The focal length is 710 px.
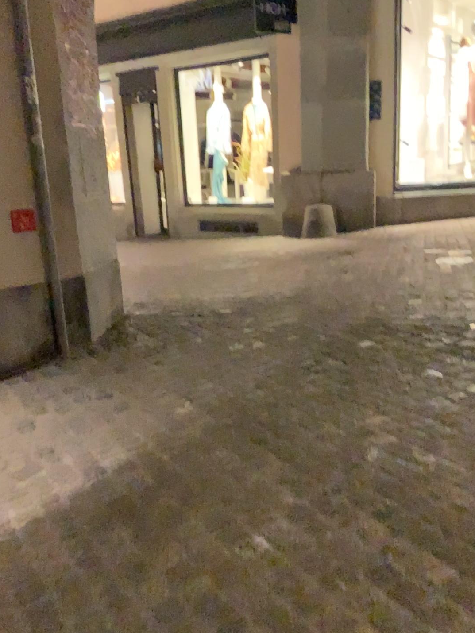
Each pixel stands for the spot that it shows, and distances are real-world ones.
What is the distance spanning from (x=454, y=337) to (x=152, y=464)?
5.87ft

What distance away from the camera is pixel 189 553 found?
7.15 feet

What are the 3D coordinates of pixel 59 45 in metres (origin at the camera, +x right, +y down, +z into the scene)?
(-1.03, -1.56, 4.12)

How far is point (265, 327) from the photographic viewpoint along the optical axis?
427cm

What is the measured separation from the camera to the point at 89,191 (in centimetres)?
455

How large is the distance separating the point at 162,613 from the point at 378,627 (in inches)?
23.2

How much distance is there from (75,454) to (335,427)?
3.66 feet

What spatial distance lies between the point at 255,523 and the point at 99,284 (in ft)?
8.90

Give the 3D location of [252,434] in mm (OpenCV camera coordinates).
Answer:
(61, 493, 2937)

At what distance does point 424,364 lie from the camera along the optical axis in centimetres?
343

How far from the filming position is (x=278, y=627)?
1.84m

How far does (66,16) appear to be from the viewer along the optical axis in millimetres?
4194

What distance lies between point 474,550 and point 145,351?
2.56 meters

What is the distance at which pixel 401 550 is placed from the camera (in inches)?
81.0

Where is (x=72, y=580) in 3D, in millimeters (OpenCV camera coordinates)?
(-509, 816, 2161)

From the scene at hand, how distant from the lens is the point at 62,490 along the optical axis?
2.73 meters

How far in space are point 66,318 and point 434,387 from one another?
231 cm

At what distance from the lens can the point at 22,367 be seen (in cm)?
418
